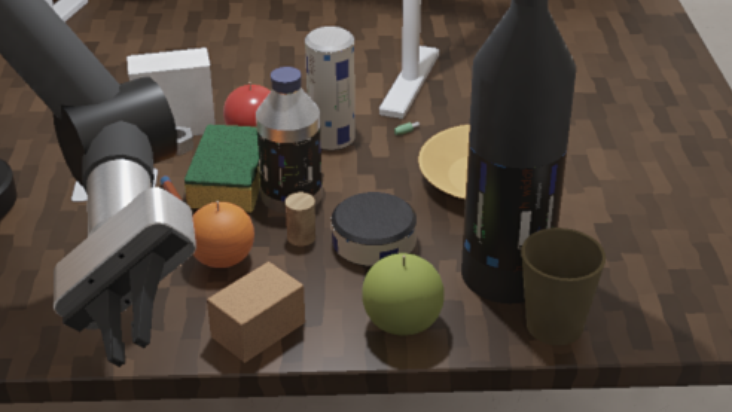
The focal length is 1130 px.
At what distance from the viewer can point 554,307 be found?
3.242 ft

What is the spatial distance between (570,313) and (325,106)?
1.268 ft

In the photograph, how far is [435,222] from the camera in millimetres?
1167

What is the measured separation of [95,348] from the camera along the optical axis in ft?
3.347

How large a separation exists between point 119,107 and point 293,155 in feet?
0.724

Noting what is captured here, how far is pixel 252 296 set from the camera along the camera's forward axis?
3.301ft

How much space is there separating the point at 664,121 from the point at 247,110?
19.13 inches

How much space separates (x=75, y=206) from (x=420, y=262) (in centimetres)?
40.2

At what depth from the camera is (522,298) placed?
3.492 ft

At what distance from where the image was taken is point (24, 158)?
126.4cm

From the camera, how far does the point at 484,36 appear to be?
1.490m

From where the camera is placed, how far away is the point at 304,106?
3.690 ft

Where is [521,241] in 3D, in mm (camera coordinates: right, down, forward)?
(140, 32, 1022)

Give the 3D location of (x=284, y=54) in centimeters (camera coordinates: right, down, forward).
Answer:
(-10.5, -19.6, 145.3)

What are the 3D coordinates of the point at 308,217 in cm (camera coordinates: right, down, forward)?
(-5.7, 1.2, 111.9)

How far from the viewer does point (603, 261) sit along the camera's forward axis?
3.226 ft
